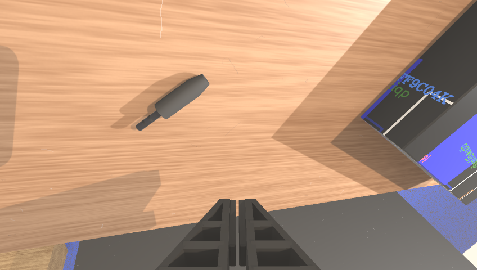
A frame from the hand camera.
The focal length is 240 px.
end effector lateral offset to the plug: left by 2.7 centimetres
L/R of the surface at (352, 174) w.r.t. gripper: right
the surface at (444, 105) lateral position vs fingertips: right by 10.9 centimetres
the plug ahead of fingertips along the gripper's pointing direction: 3.9 centimetres
